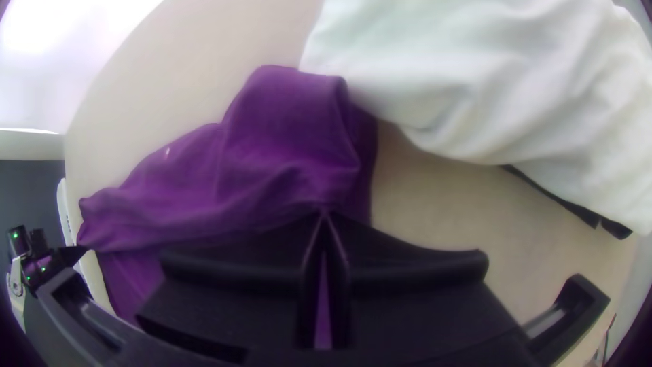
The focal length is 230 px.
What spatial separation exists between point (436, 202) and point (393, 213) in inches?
1.15

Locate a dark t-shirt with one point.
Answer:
[288, 136]

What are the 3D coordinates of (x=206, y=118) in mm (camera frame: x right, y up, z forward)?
(-105, 32, 182)

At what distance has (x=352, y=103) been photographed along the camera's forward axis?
11.2cm

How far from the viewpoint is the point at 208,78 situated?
0.601ft

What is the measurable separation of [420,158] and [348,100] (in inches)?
2.51

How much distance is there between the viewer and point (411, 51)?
0.096 metres

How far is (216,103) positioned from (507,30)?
20.9 cm

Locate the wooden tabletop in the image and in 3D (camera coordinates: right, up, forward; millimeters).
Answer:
[435, 197], at (70, -27, 137)

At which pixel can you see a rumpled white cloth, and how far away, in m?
(503, 82), 0.080 m

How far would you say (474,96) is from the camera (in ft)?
0.280

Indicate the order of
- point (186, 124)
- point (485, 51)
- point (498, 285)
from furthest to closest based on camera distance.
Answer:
point (186, 124)
point (498, 285)
point (485, 51)

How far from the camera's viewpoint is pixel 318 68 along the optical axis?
114 millimetres

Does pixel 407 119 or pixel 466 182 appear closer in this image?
pixel 407 119

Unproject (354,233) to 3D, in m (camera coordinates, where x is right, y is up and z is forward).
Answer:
(0.009, -0.024, 0.069)

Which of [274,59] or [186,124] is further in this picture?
[186,124]

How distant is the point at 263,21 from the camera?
17.0cm

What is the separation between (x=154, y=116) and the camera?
20.4 centimetres

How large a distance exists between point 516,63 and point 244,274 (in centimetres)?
12.9

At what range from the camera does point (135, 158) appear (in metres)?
0.215
